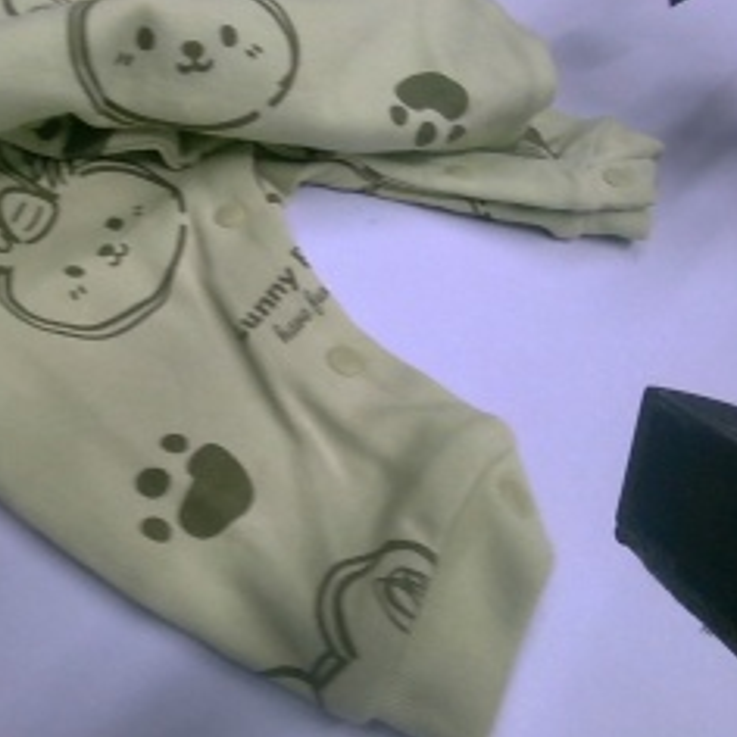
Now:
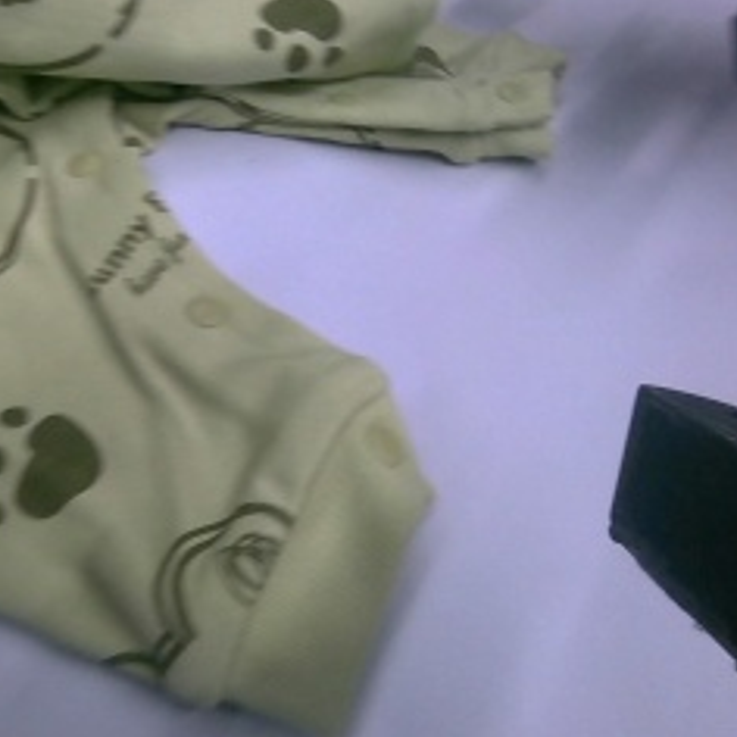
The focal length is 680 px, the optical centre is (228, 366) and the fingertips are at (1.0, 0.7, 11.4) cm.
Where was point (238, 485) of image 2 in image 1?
[382, 522]
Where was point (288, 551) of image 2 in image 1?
[434, 586]
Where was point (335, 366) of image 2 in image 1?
[469, 422]
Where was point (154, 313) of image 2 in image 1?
[300, 359]
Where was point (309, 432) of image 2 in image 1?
[448, 480]
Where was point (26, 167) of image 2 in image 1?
[178, 214]
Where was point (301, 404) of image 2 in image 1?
[440, 454]
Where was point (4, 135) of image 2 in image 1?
[155, 183]
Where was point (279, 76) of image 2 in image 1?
[406, 148]
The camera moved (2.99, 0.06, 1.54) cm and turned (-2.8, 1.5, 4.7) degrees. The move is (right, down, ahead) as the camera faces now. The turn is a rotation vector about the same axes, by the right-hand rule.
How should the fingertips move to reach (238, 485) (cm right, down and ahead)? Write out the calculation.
Match in image 1: (382, 522)
Lens distortion: small
Without the rotation = (382, 522) rotated by (2.8, -1.5, -4.7) degrees = (373, 474)
Disparity in x = 373 - 238 = 135 px
Pixels from centre = 373 - 228 = 145 px
Depth = (focal length × move right - pixels from centre × move ahead) / disparity = (680 × 2.99 - 145 × 1.54) / 135 = (2033.2 - 223.3) / 135 = 1809.9 / 135 = 13.4 cm
Right of the camera = (x - centre x) × depth / focal length = (238 - 228) × 13.4 / 680 = 0.2 cm
Down from the camera = (y - centre y) × depth / focal length = (485 - 366) × 13.4 / 680 = 2.3 cm
Offset = (right, down, depth) - fingertips = (0.2, 2.3, 13.4) - (1.0, 0.7, 11.4) = (-0.8, 1.6, 2.0) cm
If I closed now, would that point be between the fingertips? no
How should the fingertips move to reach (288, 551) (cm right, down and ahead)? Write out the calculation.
Match in image 1: (434, 586)
Lens distortion: small
Without the rotation = (434, 586) rotated by (2.8, -1.5, -4.7) degrees = (428, 532)
Disparity in x = 428 - 288 = 140 px
Pixels from centre = 428 - 228 = 200 px
Depth = (focal length × move right - pixels from centre × move ahead) / disparity = (680 × 2.99 - 200 × 1.54) / 140 = (2033.2 - 308) / 140 = 1725.2 / 140 = 12.3 cm
Right of the camera = (x - centre x) × depth / focal length = (288 - 228) × 12.3 / 680 = 1.1 cm
Down from the camera = (y - centre y) × depth / focal length = (551 - 366) × 12.3 / 680 = 3.3 cm
Offset = (right, down, depth) - fingertips = (1.1, 3.3, 12.3) - (1.0, 0.7, 11.4) = (0.1, 2.6, 0.9) cm
If I closed now, would that point be between the fingertips? no
